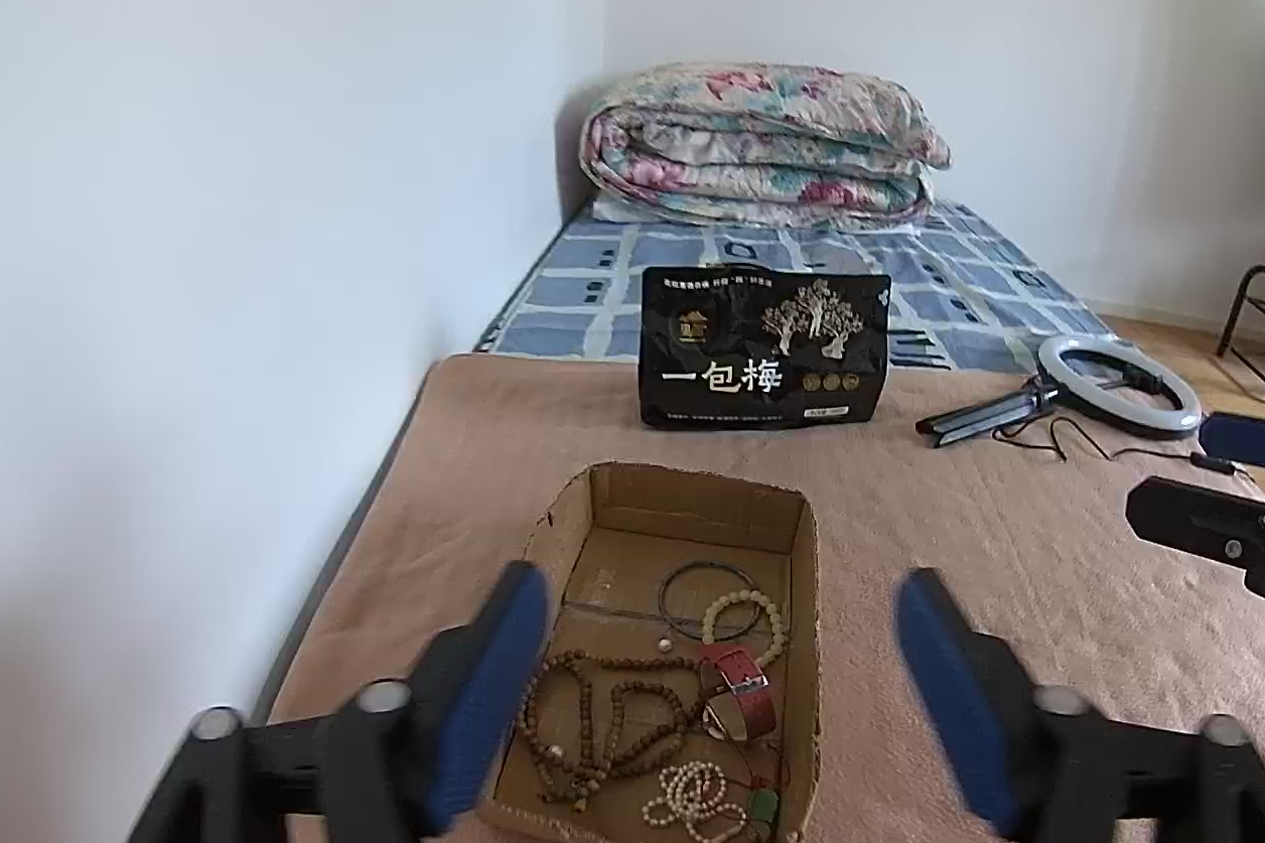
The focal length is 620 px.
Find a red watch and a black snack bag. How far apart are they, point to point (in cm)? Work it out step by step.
Red watch: pixel (738, 690), depth ≈ 30.0 cm
Black snack bag: pixel (765, 346), depth ≈ 57.2 cm
Offset across the image ≈ 20.8 cm
Depth offset = 57.2 - 30.0 = 27.2 cm
Total distance = sqrt(offset across the image^2 + depth offset^2) = sqrt(20.8^2 + 27.2^2) = 34.2 cm
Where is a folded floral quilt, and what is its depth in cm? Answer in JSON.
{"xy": [765, 142], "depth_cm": 113.7}
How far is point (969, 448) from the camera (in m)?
0.595
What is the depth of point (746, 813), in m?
0.284
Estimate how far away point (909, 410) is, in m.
0.644
